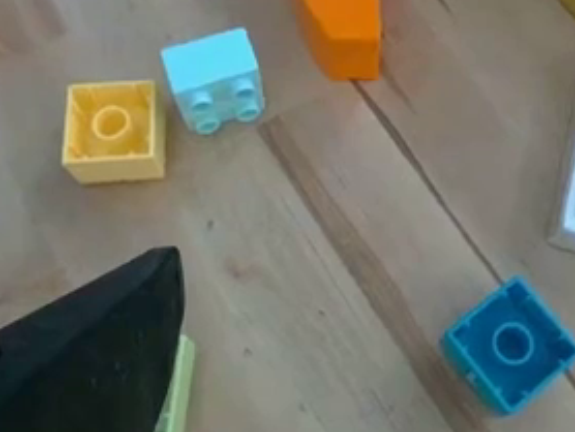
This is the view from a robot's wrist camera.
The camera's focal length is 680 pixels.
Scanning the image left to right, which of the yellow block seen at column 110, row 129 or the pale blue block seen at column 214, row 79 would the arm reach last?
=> the pale blue block
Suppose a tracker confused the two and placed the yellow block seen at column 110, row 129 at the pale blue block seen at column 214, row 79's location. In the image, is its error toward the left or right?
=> right
